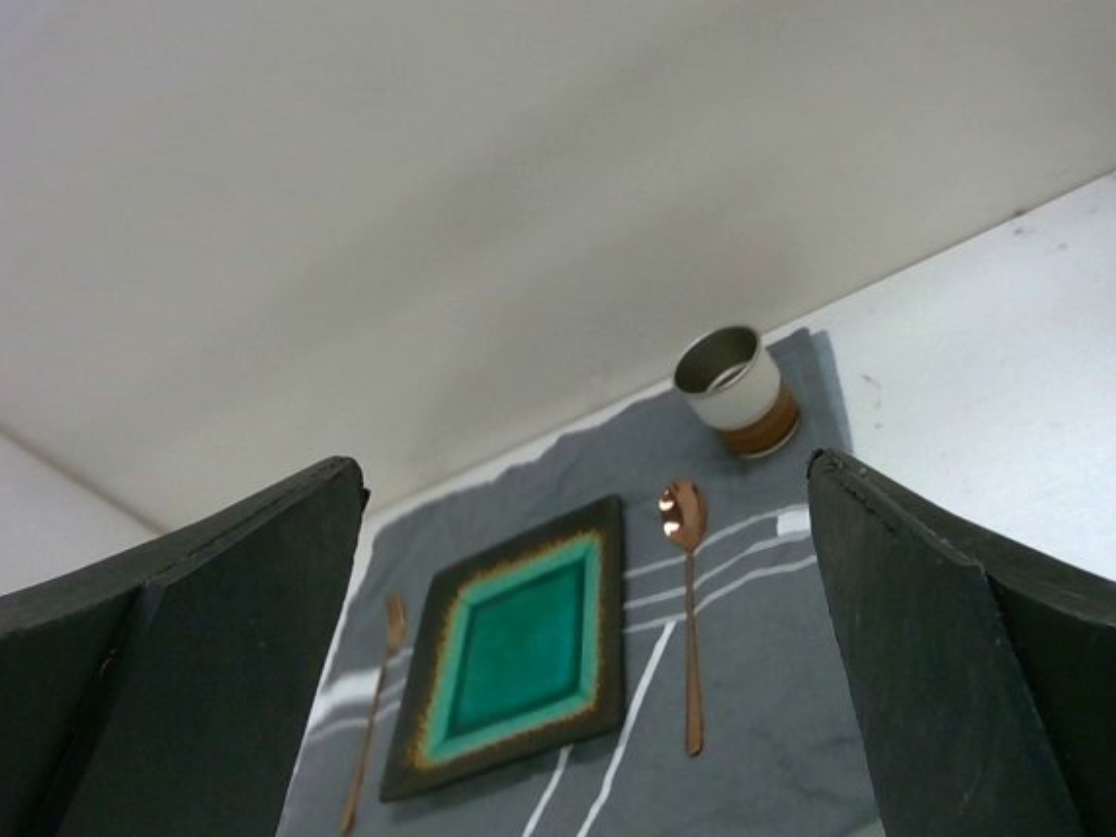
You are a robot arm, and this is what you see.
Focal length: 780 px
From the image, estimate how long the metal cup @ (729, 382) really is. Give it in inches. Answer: Around 4.0 in
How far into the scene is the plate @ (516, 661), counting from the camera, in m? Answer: Around 0.586 m
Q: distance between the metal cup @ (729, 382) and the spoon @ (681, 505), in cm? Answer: Around 10.2 cm
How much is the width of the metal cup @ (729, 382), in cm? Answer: Around 6.9 cm
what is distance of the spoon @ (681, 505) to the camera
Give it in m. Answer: Around 0.591 m
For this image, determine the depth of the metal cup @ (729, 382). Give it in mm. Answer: Around 598 mm
